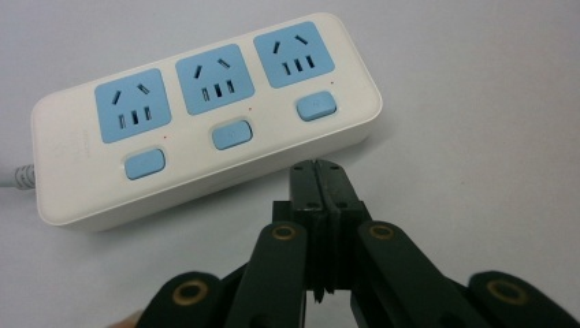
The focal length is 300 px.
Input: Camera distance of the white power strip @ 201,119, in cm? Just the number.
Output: 14.2
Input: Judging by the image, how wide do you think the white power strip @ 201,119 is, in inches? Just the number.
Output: 2.9
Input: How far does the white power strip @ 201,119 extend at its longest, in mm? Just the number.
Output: 165
